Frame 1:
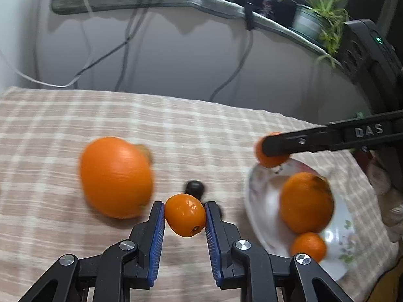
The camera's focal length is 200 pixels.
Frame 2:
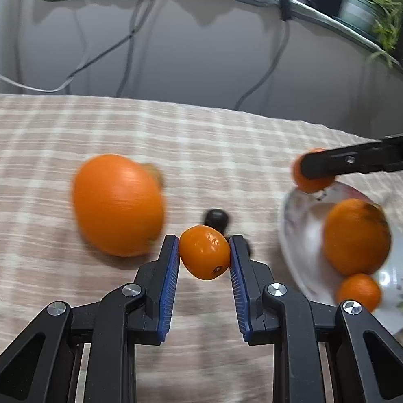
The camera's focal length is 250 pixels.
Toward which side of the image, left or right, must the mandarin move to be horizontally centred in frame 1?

left

